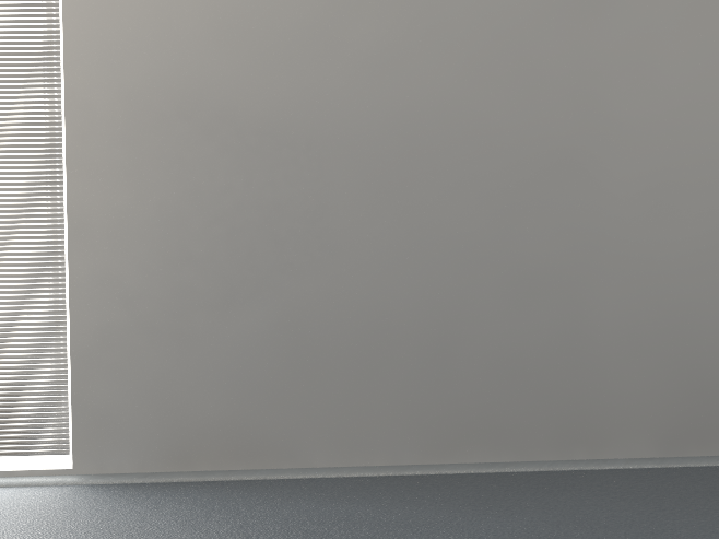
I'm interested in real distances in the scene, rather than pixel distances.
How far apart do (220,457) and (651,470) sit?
1.58 meters

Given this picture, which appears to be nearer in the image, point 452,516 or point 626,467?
point 452,516

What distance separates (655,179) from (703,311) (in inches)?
20.6

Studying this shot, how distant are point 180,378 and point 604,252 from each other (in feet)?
5.37

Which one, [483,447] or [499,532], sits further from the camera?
[483,447]

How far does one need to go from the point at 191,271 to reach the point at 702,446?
79.1 inches

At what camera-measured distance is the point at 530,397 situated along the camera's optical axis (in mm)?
3650

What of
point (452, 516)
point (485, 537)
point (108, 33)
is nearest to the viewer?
point (485, 537)

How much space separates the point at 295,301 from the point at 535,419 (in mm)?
996

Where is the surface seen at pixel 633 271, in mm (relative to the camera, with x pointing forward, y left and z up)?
(3663, -1016, -7)

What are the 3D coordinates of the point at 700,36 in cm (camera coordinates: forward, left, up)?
(365, -127, 87)

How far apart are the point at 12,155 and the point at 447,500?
1.98 m

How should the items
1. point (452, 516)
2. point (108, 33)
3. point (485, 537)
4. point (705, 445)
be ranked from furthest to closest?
point (705, 445), point (108, 33), point (452, 516), point (485, 537)

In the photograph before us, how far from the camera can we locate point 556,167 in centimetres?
362

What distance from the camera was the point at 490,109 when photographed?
359 cm

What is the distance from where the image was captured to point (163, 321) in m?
3.52

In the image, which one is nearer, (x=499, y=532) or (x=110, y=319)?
(x=499, y=532)

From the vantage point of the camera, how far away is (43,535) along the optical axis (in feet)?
9.59

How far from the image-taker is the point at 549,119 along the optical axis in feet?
11.8

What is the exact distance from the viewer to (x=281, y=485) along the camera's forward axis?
3.46 metres

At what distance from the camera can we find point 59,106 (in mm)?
3520

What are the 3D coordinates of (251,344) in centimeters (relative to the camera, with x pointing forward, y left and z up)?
(355, 40, -28)

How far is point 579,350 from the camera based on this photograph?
3658 millimetres
